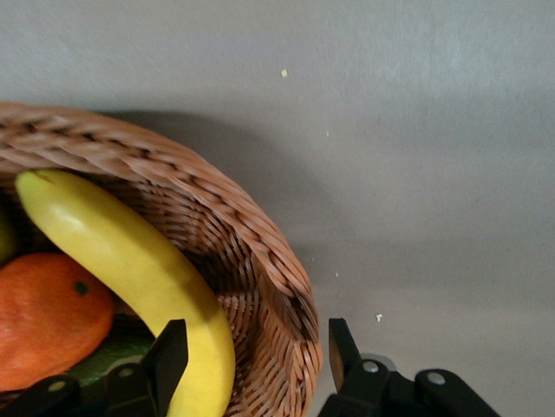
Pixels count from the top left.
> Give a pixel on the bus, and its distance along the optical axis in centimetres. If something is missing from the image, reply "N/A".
N/A
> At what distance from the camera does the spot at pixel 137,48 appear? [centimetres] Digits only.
18.9
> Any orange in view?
Yes
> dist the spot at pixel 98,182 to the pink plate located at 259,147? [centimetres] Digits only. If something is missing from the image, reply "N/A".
N/A
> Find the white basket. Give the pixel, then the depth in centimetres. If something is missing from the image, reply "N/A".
N/A
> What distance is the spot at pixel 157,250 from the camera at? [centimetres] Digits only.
17.8
